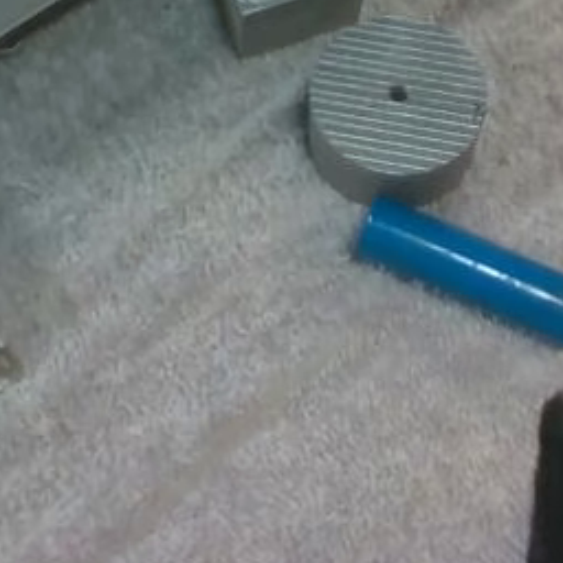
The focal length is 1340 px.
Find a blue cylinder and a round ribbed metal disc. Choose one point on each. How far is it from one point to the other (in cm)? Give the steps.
Blue cylinder: pixel (401, 240), depth ~ 36.6 cm
Round ribbed metal disc: pixel (396, 82), depth ~ 37.5 cm
Offset across the image ~ 4.3 cm
Depth offset = 37.5 - 36.6 = 0.9 cm
Total distance = sqrt(offset across the image**2 + depth offset**2) = sqrt(4.3**2 + 0.9**2) = 4.4 cm
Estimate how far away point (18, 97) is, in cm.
41.3
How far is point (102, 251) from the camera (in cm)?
38.9
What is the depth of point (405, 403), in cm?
36.4
